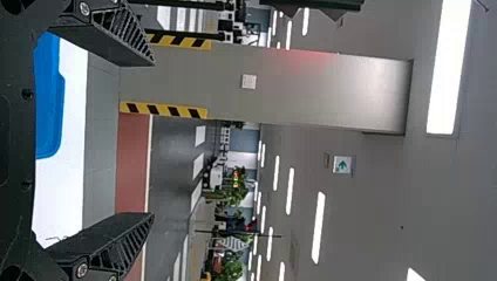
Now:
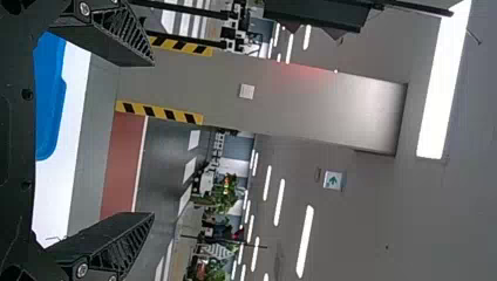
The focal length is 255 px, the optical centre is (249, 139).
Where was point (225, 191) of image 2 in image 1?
[235, 184]
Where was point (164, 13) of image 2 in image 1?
[160, 9]
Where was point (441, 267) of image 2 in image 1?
[459, 243]
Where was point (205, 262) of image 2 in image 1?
[221, 255]
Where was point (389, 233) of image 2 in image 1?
[403, 213]
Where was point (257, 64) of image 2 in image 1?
[257, 53]
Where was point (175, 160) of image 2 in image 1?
[183, 158]
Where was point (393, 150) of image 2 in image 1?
[402, 129]
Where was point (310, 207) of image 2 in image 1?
[321, 194]
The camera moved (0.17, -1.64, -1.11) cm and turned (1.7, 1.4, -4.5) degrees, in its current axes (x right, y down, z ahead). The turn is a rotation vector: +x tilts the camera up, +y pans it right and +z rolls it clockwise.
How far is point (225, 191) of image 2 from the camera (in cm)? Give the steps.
Same point in image 1: (235, 184)
Lens distortion: small
Corrected for the turn = (235, 184) rotated by (-1.7, -1.4, 4.5) degrees = (225, 190)
Shift in y = 190 - 191 = -1 px, too small to triangulate
Estimated depth ≈ 737.8 cm
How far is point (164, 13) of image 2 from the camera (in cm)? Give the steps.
Same point in image 1: (160, 9)
Lens distortion: small
Corrected for the turn = (160, 9) rotated by (-1.7, -1.4, 4.5) degrees = (165, 11)
Shift in y = 11 - 13 = -2 px, too small to triangulate
Estimated depth ≈ 314.4 cm
